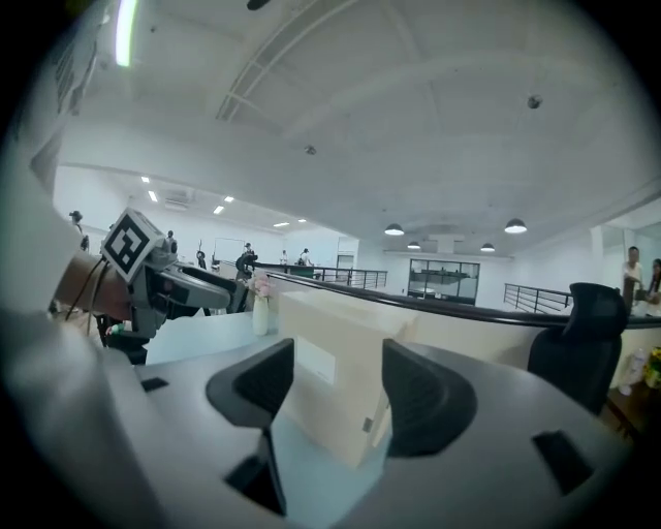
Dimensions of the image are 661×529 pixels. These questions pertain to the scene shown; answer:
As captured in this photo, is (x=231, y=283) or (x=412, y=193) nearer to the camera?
(x=231, y=283)

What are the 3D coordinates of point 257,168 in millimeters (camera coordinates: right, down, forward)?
(-1515, -1735, 2504)

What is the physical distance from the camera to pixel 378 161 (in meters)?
3.129

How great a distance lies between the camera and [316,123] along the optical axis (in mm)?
2235

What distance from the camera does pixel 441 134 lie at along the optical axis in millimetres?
1999

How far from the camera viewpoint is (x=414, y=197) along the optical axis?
13.929ft

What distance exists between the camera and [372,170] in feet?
11.372

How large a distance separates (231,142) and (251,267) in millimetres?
2486

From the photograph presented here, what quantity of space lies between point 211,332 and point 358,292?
776mm

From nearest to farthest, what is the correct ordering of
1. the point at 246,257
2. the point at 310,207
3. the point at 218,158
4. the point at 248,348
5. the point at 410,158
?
1. the point at 248,348
2. the point at 246,257
3. the point at 218,158
4. the point at 410,158
5. the point at 310,207

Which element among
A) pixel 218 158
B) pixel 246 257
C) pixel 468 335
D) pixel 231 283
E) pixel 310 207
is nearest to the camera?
pixel 231 283

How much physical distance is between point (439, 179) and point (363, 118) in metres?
2.411

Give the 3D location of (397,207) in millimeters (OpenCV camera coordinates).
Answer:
(2056, -1827, 4990)

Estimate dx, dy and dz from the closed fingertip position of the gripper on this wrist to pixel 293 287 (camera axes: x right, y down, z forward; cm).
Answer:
(-29.0, 13.5, 91.5)

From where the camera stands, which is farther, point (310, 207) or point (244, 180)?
point (310, 207)

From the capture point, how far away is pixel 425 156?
264.9 centimetres

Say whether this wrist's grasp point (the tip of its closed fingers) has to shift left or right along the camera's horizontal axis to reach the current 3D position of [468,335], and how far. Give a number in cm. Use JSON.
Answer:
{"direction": "right", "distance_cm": 48.5}

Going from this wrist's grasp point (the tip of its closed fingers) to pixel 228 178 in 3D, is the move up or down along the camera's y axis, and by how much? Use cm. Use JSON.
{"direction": "up", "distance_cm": 146.9}

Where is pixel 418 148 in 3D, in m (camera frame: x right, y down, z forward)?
(1.621, -2.232, 2.480)

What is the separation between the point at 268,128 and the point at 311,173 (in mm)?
1371

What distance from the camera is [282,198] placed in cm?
308.2

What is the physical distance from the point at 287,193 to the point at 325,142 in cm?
134.8

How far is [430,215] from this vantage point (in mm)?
5063

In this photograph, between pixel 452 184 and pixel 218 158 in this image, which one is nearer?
pixel 218 158

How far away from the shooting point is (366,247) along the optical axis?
21.568 ft

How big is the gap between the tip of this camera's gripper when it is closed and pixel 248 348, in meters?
0.605

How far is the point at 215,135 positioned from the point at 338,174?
2.866 m
